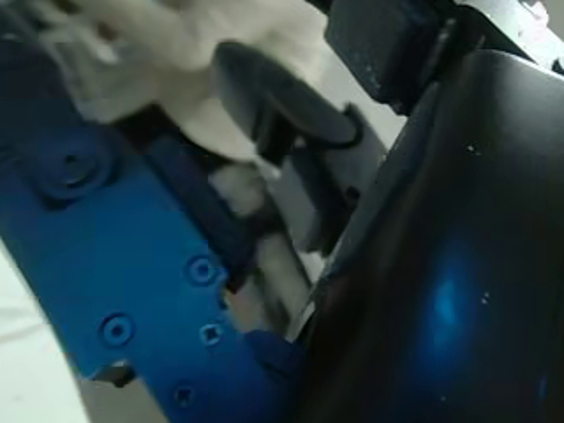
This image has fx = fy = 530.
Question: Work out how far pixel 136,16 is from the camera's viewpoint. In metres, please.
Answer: 1.155 m

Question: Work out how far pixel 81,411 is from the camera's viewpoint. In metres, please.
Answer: 0.586 m

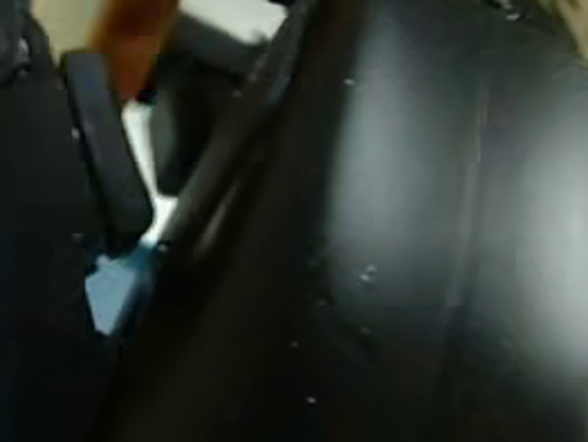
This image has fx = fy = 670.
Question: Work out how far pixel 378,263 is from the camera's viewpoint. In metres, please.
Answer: 0.062 m

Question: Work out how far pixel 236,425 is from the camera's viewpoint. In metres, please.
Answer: 0.058 m

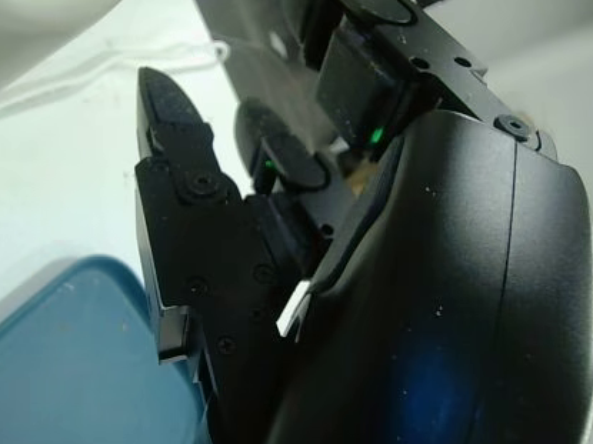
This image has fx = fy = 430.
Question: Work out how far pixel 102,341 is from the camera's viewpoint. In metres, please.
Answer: 0.266 m

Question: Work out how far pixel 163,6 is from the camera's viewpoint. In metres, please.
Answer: 0.432 m

